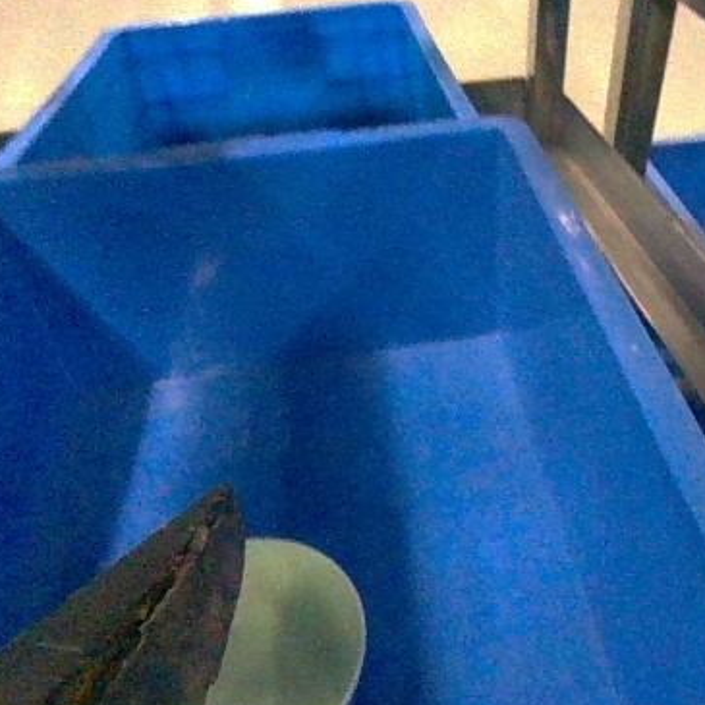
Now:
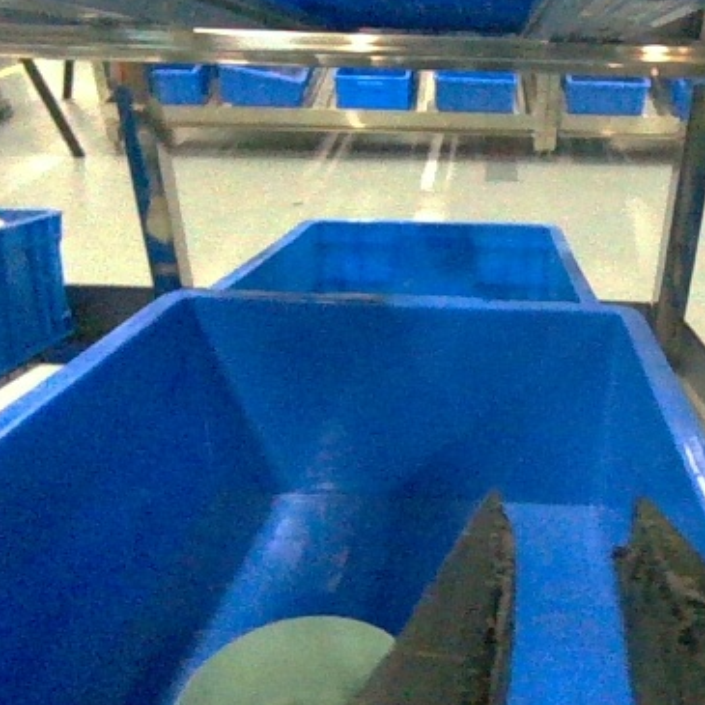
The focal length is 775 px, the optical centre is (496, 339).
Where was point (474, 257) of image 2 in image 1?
[320, 48]
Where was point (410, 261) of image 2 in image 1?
[245, 65]
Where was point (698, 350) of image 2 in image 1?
[581, 127]
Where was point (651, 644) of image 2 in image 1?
on the gripper
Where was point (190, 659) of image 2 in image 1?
hidden
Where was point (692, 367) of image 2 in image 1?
[576, 146]
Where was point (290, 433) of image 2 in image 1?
[149, 318]
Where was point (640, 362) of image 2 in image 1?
[535, 196]
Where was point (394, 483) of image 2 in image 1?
[282, 349]
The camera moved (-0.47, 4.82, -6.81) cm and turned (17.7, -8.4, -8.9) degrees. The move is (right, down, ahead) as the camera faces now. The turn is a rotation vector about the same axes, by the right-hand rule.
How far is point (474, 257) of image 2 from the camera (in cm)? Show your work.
Same point in image 1: (320, 48)
Lens distortion: small
Without the rotation = (320, 48) rotated by (-17.7, 8.4, 8.9) degrees = (470, 289)
Disparity in y = 289 - 257 = 32 px
Pixels from centre = 289 - 339 = -50 px
Depth = (focal length * move down - pixels from centre * move ahead) / disparity = (775 * 4.82 - (-50) * (-6.81)) / 32 = (3735.5 - 340.5) / 32 = 3395 / 32 = 106.1 cm
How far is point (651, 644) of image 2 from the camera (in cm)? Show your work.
Same point in image 1: it moves with the camera, so can't triangulate
Depth: about 8.9 cm
